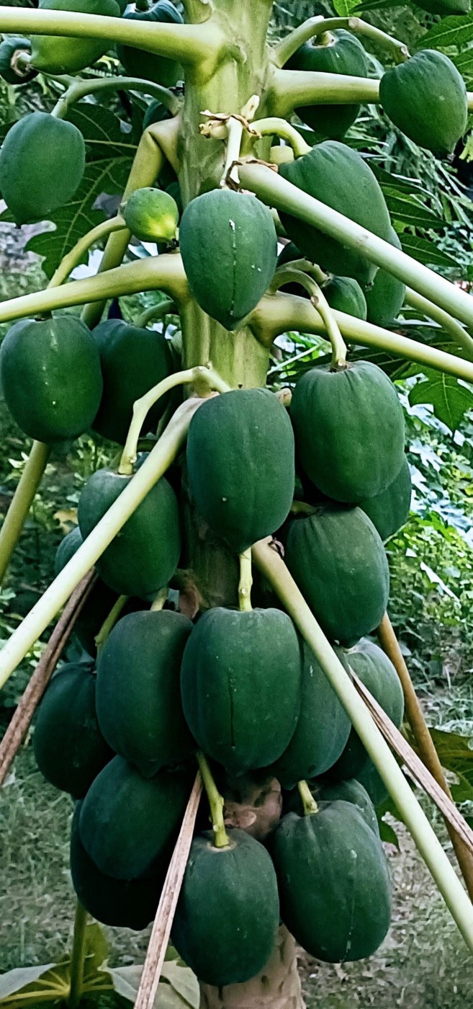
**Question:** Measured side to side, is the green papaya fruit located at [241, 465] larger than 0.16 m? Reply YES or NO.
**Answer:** NO

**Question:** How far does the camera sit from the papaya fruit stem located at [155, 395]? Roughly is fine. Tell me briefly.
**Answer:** About 1.6 m from the camera.

